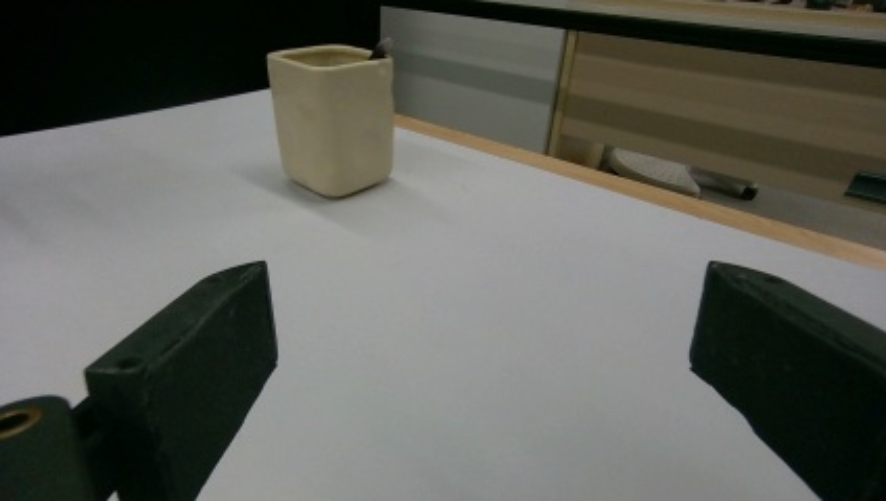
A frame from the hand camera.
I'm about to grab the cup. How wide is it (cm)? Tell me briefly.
Side to side, the width of the cup is about 9.7 cm.
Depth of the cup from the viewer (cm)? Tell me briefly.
Along the camera's viewing axis, the cup is 34.4 cm out.
